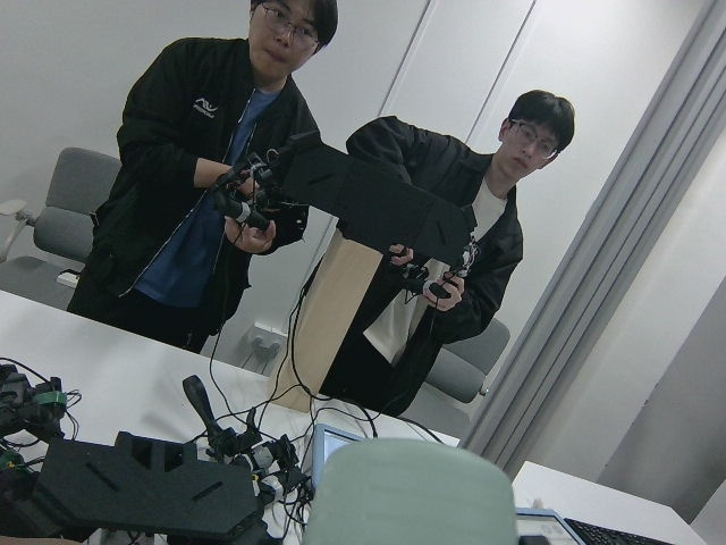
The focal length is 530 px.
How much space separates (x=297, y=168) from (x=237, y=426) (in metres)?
0.502

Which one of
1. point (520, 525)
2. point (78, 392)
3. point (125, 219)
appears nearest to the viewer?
point (78, 392)

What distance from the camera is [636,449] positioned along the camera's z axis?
7.429 ft

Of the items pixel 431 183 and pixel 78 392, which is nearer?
pixel 78 392

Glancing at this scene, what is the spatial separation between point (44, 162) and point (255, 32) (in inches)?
58.15

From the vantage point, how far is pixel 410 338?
1.422 metres

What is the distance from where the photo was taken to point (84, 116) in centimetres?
215.4

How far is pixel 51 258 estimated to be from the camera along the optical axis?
2174 millimetres

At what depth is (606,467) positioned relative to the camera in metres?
2.252

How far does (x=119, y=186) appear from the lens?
1.337 meters

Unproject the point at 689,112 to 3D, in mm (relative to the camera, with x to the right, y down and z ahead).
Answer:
(278, -139, 449)

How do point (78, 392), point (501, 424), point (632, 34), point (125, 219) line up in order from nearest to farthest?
point (501, 424) < point (78, 392) < point (125, 219) < point (632, 34)

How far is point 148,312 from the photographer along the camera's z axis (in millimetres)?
1403

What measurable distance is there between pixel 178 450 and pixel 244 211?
638 mm

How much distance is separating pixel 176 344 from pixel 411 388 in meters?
0.663

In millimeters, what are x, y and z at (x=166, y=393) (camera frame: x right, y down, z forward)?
(-380, 227, 1016)

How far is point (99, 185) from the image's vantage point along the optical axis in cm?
206.5

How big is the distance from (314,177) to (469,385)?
169.6 centimetres

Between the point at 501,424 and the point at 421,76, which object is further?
the point at 421,76

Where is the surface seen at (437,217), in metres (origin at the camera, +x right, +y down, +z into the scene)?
(0.152, -0.120, 1.086)

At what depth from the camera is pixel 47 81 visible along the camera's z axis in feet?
6.853

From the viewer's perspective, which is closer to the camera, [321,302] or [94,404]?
[94,404]

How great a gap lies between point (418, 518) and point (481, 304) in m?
1.355
